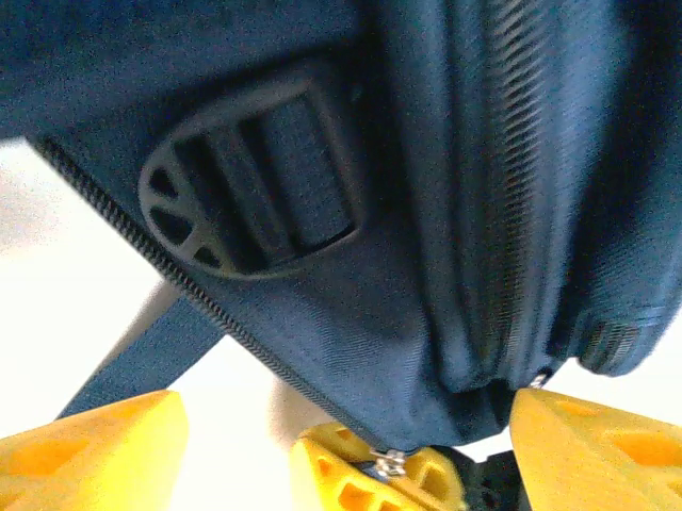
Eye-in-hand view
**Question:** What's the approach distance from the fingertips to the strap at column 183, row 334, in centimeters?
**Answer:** Close to 4.9 cm.

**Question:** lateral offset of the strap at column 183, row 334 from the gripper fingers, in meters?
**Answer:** My estimate is 0.057 m left.

